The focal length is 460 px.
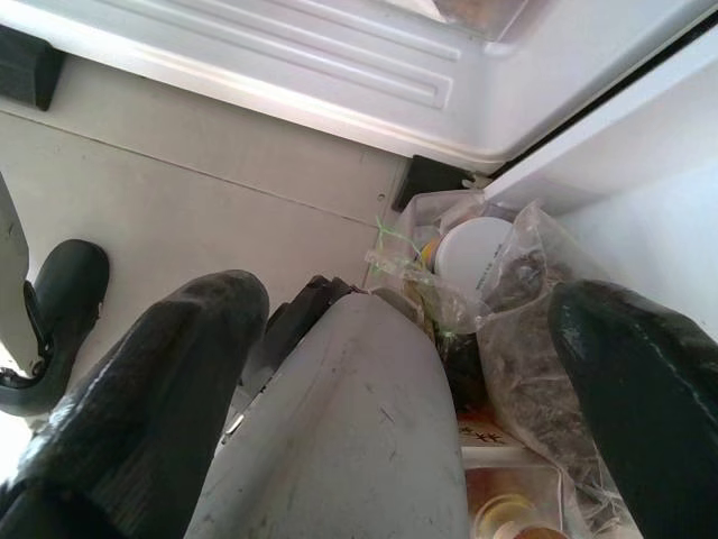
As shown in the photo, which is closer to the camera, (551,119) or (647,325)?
(647,325)

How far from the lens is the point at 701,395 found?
0.06 m

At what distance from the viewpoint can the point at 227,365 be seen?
0.268ft

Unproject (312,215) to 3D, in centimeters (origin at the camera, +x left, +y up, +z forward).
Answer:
(5.7, 6.1, 56.2)

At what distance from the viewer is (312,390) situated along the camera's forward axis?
0.12m

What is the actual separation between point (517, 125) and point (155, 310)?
1.295 feet

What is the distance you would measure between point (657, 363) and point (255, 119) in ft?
1.83

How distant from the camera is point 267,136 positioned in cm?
56.4

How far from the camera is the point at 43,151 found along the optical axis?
1.780ft

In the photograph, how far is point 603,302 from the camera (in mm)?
83

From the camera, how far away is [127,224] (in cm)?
54.6

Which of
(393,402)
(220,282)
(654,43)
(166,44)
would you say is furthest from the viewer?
(166,44)

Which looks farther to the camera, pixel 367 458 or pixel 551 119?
pixel 551 119

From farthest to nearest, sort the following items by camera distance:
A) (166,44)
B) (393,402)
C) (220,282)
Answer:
(166,44), (393,402), (220,282)

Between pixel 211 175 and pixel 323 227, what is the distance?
0.498 feet

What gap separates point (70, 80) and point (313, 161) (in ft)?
1.02

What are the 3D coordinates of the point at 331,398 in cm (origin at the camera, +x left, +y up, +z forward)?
(0.7, -3.3, 11.2)

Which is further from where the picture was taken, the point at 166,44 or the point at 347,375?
the point at 166,44

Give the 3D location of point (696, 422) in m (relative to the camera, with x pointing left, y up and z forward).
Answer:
(-0.047, -0.022, 0.063)

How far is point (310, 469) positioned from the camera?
90 mm

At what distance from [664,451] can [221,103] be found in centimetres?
57.8

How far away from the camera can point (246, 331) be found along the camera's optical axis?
9.2cm

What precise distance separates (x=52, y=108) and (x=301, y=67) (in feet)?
1.09
